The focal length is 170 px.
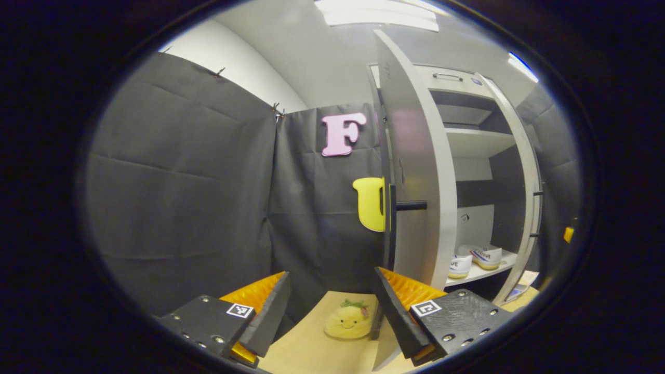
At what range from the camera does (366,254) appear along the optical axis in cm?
84.6

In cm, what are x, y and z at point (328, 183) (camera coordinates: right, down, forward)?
(-1.5, -4.1, 95.7)

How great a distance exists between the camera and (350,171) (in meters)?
0.933

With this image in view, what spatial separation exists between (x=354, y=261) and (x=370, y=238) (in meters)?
0.183

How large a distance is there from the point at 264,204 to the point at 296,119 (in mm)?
701

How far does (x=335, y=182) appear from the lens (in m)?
0.948

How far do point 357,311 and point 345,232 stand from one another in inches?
19.31

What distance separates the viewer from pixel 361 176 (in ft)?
3.005

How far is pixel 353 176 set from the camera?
36.50 inches

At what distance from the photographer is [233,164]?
0.800 meters

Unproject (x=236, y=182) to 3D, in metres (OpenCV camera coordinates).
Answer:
(-0.518, -0.046, 0.806)

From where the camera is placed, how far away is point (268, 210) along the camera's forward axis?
1.021 metres

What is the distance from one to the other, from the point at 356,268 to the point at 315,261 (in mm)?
246

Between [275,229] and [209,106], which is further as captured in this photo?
[275,229]

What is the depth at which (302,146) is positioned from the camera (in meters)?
1.030

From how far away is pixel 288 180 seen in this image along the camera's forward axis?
101.7cm

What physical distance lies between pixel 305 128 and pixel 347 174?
1.548 feet

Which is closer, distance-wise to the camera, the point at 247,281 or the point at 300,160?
the point at 247,281

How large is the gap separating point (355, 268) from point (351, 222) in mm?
313

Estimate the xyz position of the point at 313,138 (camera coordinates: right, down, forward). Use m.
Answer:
(-0.113, -0.368, 1.018)

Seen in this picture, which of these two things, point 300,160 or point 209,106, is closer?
point 209,106
